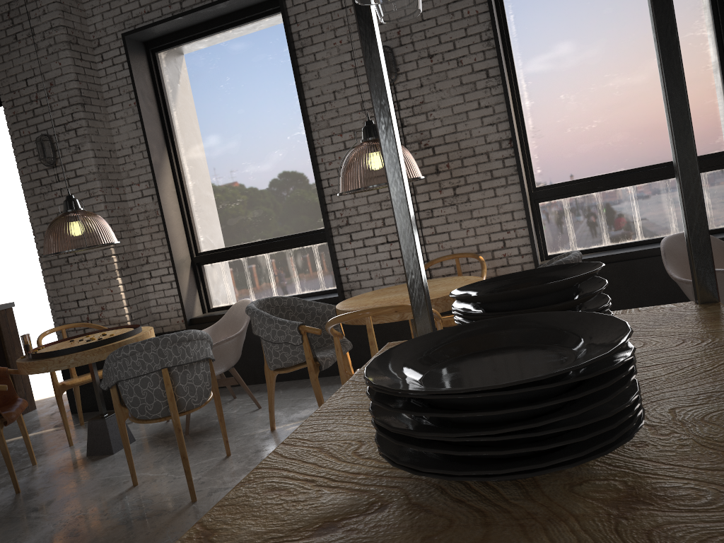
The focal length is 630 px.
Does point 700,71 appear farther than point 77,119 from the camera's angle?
No

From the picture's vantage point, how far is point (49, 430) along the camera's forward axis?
5551 millimetres

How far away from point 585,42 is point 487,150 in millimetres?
1107

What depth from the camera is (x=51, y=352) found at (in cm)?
418

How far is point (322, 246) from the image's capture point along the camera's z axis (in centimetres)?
570

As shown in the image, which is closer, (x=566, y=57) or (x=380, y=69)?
(x=380, y=69)

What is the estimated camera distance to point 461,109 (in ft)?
16.0

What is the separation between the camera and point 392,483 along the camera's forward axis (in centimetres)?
70

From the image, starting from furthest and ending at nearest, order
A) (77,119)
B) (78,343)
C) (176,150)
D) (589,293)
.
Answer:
(176,150) > (77,119) > (78,343) > (589,293)

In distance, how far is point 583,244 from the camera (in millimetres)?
5000

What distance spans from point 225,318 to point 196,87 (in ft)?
7.34

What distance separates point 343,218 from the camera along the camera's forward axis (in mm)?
5292

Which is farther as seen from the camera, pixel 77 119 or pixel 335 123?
pixel 77 119

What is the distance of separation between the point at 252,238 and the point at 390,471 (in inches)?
209

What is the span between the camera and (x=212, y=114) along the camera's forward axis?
5.88 metres

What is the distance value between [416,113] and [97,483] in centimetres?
348

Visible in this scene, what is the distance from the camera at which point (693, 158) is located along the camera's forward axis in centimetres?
120

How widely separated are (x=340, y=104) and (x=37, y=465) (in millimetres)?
3591

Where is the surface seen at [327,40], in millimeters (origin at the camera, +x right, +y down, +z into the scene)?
(-287, -1788, 5139)

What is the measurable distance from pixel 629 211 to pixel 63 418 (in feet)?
15.4

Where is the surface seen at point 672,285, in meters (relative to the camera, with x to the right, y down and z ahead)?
(2.24, 0.19, 4.53)

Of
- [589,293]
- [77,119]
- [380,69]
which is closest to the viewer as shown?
[589,293]

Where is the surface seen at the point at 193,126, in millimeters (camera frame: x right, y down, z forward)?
(-1603, -1253, 5959)
